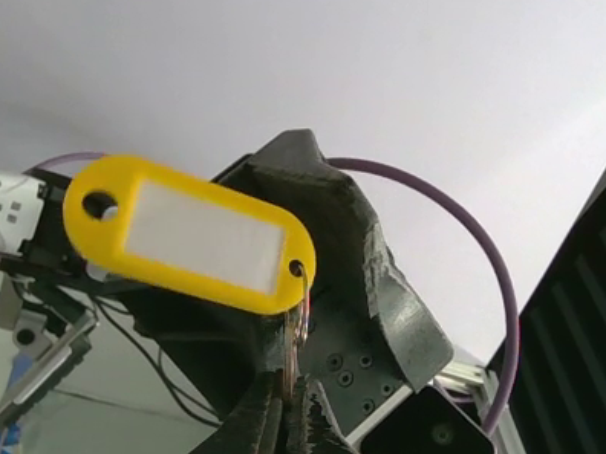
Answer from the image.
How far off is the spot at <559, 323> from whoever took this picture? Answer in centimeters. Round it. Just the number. 267
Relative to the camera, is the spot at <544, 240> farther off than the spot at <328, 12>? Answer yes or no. yes
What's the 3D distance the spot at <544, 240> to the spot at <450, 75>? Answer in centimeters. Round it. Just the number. 27
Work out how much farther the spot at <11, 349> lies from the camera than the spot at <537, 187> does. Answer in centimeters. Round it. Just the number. 216
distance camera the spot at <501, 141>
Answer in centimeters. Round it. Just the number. 77
